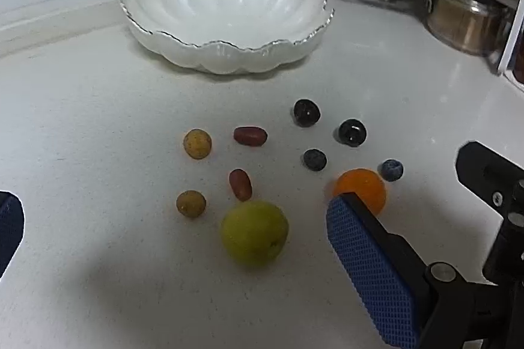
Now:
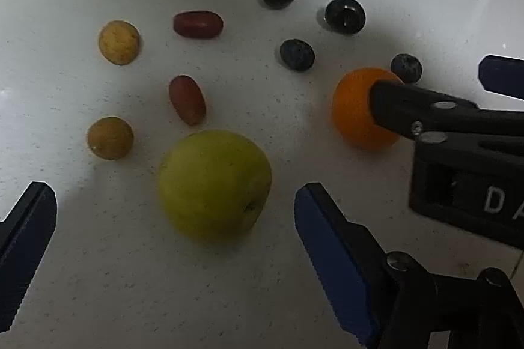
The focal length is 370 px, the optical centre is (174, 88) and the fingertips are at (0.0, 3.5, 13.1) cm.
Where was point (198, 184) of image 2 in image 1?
[244, 226]
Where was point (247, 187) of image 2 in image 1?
[273, 230]
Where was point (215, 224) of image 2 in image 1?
[253, 250]
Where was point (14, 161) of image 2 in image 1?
[121, 212]
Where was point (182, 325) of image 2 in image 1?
[227, 315]
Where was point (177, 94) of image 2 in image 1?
[234, 180]
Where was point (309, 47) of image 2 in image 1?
[323, 155]
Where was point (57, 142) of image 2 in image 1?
[152, 203]
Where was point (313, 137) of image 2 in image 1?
[319, 212]
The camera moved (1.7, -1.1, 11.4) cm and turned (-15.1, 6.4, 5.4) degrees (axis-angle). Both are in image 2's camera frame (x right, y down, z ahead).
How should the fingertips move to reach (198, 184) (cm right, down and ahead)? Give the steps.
Same point in image 1: (244, 226)
Lens distortion: too large to triangulate
Estimated depth ≈ 13.5 cm
Right of the camera = (x − centre x) × depth / focal length = (198 − 174) × 13.5 / 370 = 0.9 cm
Down from the camera = (y − centre y) × depth / focal length = (184 − 88) × 13.5 / 370 = 3.5 cm
From the fingertips = (right, down, depth) − fingertips = (0.9, 3.5, 13.5) − (0.0, 3.5, 13.1) = (0.9, 0.0, 0.4) cm
Would the fingertips close on that exact spot? yes
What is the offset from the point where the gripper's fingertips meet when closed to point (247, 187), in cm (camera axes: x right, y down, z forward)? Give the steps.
Same point in image 1: (273, 230)
Lens distortion: too large to triangulate
Estimated depth ≈ 13.6 cm
Right of the camera ≈ 2.8 cm
Down from the camera ≈ 3.8 cm
From the fingertips = (right, down, depth) − fingertips = (2.8, 3.8, 13.6) − (0.0, 3.5, 13.1) = (2.8, 0.3, 0.5) cm
Would the fingertips close on that exact spot? maybe
